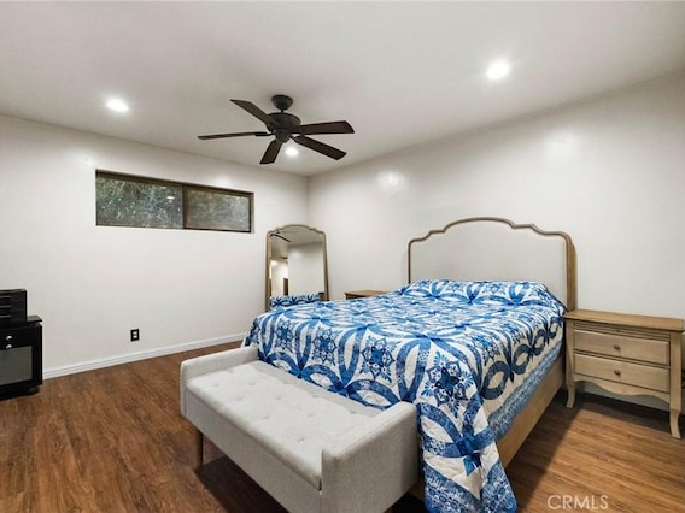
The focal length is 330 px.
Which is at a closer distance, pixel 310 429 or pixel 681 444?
pixel 310 429

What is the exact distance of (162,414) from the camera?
255 centimetres

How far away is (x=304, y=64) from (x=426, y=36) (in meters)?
0.83

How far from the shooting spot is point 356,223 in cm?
482

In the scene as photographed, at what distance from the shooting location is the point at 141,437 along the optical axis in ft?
7.33

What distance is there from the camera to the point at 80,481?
5.96ft

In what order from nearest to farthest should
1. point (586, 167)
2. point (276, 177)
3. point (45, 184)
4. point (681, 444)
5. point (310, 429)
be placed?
1. point (310, 429)
2. point (681, 444)
3. point (586, 167)
4. point (45, 184)
5. point (276, 177)

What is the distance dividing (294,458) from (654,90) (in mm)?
3520

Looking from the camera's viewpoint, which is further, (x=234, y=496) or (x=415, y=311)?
(x=415, y=311)

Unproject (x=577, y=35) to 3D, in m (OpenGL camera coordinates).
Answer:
(1.44, 1.36, -1.99)

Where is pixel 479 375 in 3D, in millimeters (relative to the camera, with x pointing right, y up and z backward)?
(615, -531, -1465)

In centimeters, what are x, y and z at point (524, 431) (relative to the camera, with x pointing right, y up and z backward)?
(103, -99, -184)

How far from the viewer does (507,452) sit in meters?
1.63

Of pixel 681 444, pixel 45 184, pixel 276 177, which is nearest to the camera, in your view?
pixel 681 444

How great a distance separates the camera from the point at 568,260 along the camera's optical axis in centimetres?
281

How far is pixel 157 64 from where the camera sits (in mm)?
2357

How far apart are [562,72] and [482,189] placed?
1264 mm

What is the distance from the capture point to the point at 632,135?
257cm

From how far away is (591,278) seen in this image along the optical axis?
2765 mm

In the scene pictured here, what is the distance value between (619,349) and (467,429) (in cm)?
174

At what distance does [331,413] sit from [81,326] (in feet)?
10.9

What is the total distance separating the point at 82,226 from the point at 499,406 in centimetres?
416

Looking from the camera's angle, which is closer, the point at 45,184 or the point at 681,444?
the point at 681,444
